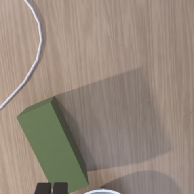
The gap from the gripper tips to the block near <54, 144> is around 11.9 cm.
